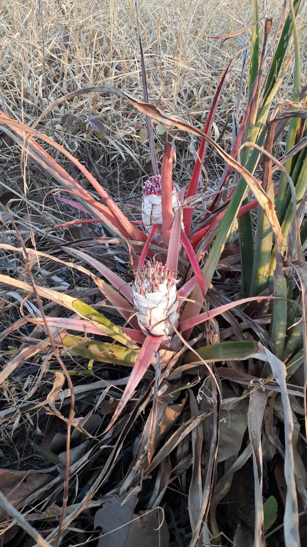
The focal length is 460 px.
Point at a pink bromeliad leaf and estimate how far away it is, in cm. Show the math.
Location: (201, 152)
Edges: (185, 231), (233, 59)
Size in the image = √((233 − 185)² + (231 − 59)²) = 179 px
True size ≈ 34.3 cm
Distance from the camera = focal length × true size / size in the image = 460 × 34.3 / 179 = 88.1 cm
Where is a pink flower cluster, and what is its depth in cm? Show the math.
Location: (155, 277)
Edges: (135, 281), (173, 273)
Size in the image = √((173 − 135)² + (281 − 273)²) = 39 px
True size ≈ 6.1 cm
Distance from the camera = focal length × true size / size in the image = 460 × 6.1 / 39 = 71.9 cm
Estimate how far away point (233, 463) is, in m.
0.777
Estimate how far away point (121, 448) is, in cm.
82.6
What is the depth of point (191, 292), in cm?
83.1
